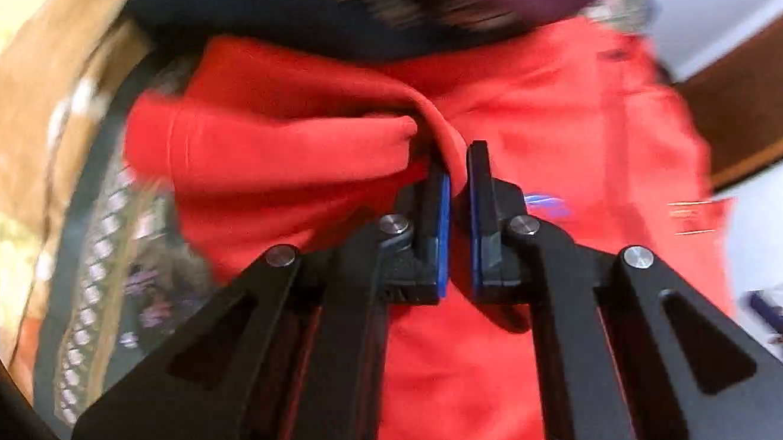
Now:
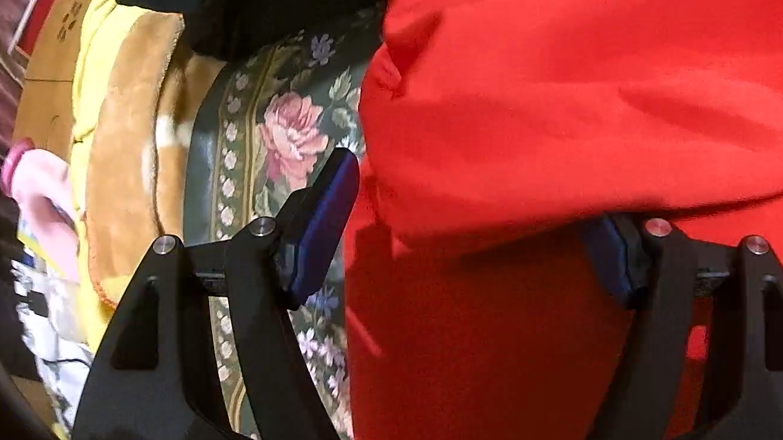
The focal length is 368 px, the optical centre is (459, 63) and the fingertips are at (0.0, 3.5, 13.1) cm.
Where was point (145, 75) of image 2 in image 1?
[85, 31]
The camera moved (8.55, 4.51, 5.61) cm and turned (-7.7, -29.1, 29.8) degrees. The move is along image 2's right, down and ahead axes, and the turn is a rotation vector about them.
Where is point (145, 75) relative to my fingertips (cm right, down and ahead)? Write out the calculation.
In image 1: (85, 31)
Lens distortion: large, but it mostly cancels out here
With the camera's turn undone = (85, 31) rotated by (7.7, 29.1, -29.8) degrees = (359, 97)
Parallax in x = 359 - 145 = 214 px
Pixels from centre = 359 - 459 = -100 px
Depth = (focal length · move right - pixels from centre · move ahead) / parallax = (368 · 8.55 - (-100) · 5.61) / 214 = (3146.4 - (-561)) / 214 = 3707.4 / 214 = 17.3 cm
Right of the camera ≈ -20.4 cm
Down from the camera ≈ 0.8 cm
From the fingertips = (right, down, depth) - fingertips = (-20.4, 0.8, 17.3) - (0.0, 3.5, 13.1) = (-20.4, -2.7, 4.2) cm
Is that point where the fingertips would close? no
